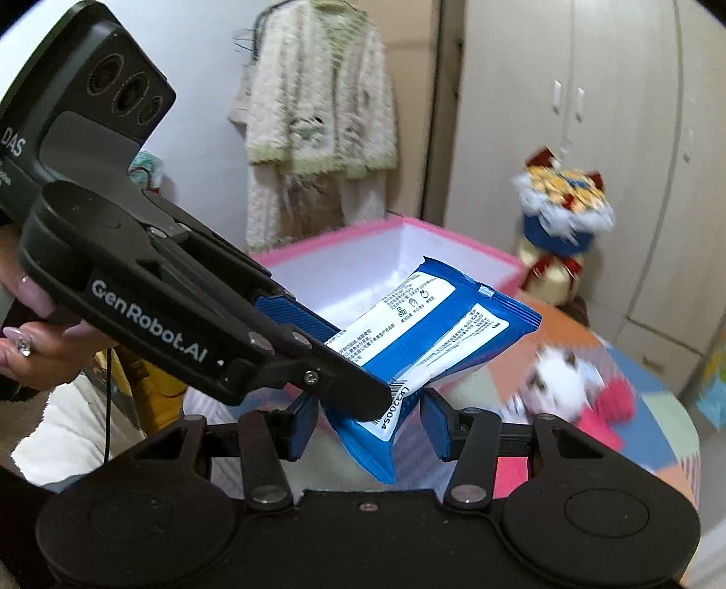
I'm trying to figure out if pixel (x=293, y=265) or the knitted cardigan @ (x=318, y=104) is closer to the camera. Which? pixel (x=293, y=265)
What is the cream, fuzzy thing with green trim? It is a knitted cardigan on a hanger.
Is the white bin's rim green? No, it's pink.
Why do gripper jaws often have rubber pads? Rubber pads add friction so that objects are less likely to slip.
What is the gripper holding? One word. Packet
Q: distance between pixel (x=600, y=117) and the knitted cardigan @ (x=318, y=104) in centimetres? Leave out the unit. 85.9
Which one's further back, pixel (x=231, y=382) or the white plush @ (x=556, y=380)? white plush @ (x=556, y=380)
